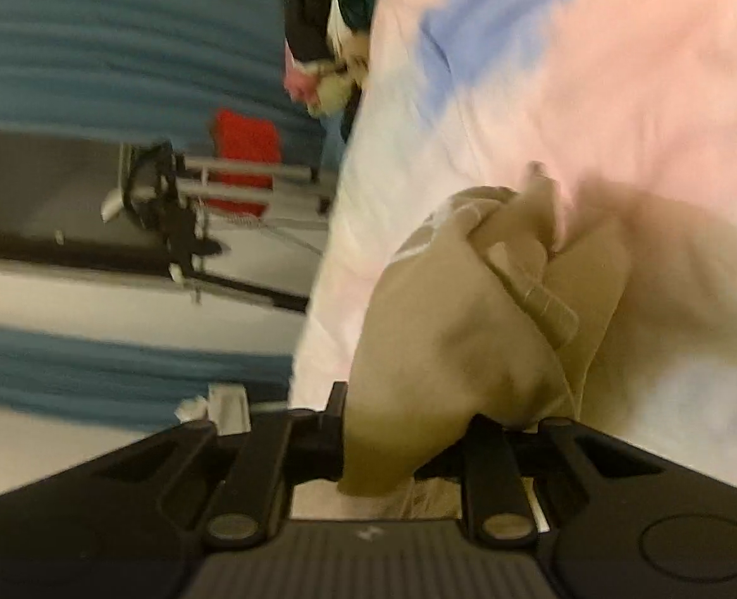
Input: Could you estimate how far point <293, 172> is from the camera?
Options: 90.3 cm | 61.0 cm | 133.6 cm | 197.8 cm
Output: 133.6 cm
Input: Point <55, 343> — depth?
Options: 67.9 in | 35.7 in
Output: 67.9 in
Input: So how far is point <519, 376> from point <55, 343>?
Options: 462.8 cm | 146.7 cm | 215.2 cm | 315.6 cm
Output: 215.2 cm
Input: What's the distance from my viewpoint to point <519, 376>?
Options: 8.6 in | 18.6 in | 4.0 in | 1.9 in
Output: 4.0 in
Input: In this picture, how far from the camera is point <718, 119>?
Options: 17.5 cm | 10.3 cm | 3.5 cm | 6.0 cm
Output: 17.5 cm
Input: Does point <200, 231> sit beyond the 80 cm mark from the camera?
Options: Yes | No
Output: Yes
